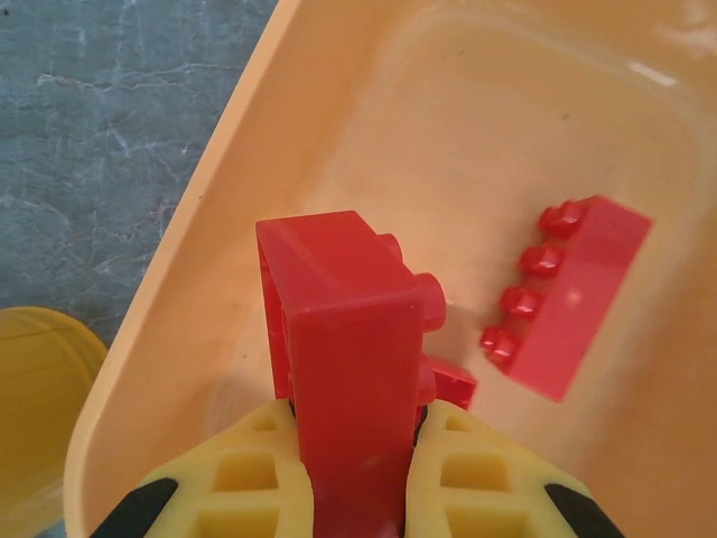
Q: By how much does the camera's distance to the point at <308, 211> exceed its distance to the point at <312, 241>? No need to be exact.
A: 10 cm
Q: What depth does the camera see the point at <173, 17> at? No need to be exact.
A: 18 cm
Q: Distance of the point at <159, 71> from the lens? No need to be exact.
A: 19 cm
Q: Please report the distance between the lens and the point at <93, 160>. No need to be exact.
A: 19 cm
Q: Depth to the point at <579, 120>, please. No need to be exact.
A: 16 cm
